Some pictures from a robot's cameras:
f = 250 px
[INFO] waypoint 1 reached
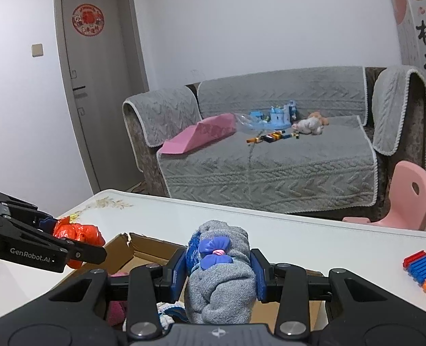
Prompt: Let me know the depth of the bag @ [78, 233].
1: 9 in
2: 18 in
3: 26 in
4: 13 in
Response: 1

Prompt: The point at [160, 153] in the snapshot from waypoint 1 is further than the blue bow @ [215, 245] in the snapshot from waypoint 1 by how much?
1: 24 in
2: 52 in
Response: 2

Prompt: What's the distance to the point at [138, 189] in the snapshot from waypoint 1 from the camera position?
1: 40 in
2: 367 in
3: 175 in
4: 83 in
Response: 4

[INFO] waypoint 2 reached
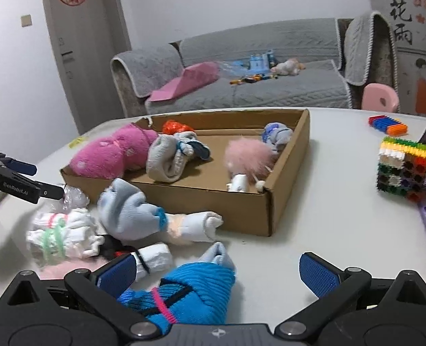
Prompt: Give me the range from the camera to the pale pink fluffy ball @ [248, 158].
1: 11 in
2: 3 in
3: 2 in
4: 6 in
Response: 1

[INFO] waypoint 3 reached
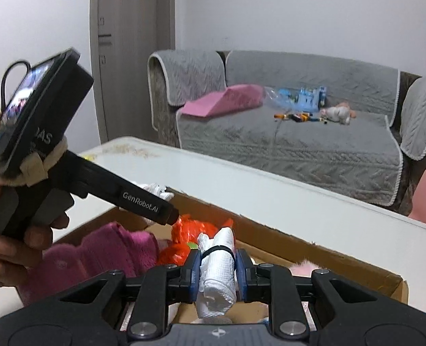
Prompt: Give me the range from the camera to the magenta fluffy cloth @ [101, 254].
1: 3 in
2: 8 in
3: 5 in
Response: 2

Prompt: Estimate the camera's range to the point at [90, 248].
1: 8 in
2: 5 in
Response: 1

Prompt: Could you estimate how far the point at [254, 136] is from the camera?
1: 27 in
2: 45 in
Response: 2

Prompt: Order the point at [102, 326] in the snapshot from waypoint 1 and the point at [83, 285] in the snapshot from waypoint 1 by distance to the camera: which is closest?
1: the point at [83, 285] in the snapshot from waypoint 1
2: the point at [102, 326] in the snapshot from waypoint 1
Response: 2

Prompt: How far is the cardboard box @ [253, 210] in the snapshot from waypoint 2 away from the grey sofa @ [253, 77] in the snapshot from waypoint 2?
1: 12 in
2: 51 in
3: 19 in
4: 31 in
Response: 2

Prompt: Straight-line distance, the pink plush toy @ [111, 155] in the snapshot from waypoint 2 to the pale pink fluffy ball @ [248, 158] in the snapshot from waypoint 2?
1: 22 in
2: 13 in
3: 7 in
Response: 3

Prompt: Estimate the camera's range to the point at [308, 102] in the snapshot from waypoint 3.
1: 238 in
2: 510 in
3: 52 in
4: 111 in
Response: 3

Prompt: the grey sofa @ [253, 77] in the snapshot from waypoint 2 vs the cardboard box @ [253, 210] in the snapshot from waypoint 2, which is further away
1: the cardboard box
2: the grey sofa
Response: 2

